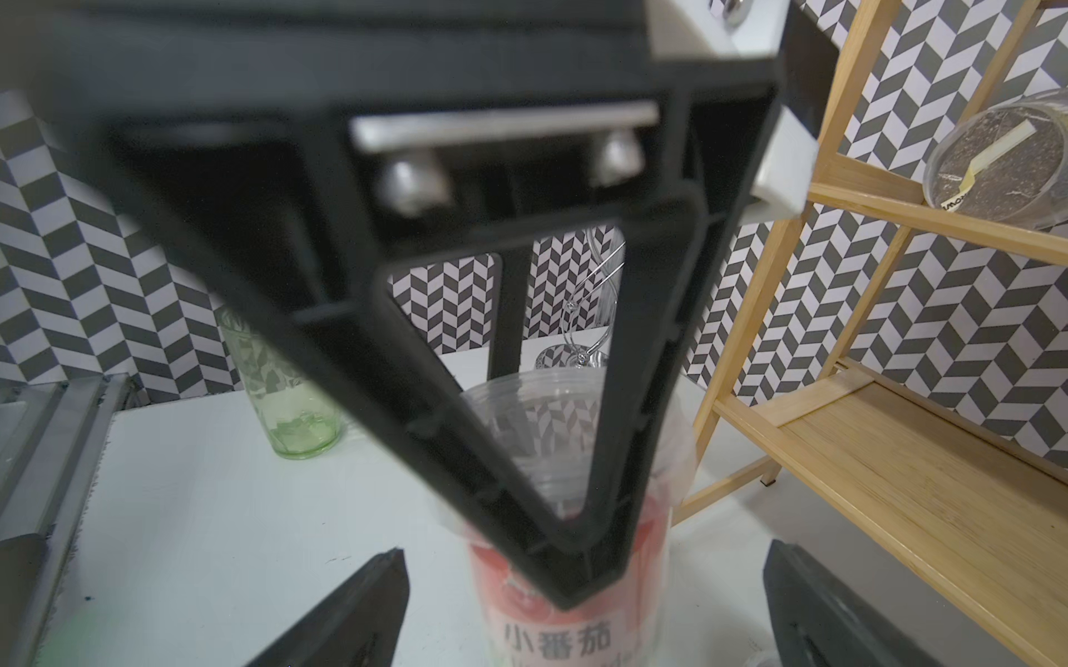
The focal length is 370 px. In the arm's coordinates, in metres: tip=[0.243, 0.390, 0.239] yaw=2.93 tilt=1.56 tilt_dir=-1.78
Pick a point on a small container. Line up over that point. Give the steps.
Small container: pixel (298, 415)
Spot straight below the gripper: (555, 557)
Offset right in the image ~ -0.212 m
Offset up in the image ~ 0.215 m
Image right, in the arm's axes = (cos(yaw), sin(yaw)) = (cos(2.93), sin(2.93)) = (-0.978, 0.210)
Image up, in the arm's axes = (-sin(yaw), cos(yaw)) = (-0.210, -0.978)
Move = offset right * image right + offset up * image up = -0.212 * (-0.978, 0.210) + 0.215 * (-0.210, -0.978) = (0.162, -0.255) m
Goal = tip + move = (0.243, 0.390) + (0.162, -0.255) = (0.405, 0.135) m
Length of the move = sqrt(0.162**2 + (-0.255)**2) = 0.302 m
Lined up already (within 0.02 m)? 0.302 >= 0.02, so no
